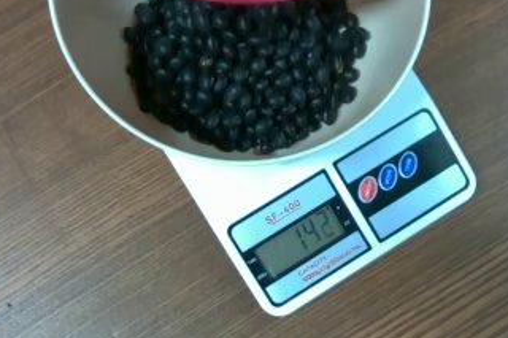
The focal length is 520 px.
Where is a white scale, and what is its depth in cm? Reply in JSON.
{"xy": [381, 183], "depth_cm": 30.8}
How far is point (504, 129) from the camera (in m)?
0.338
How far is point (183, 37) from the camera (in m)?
0.264
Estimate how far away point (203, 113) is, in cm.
26.9
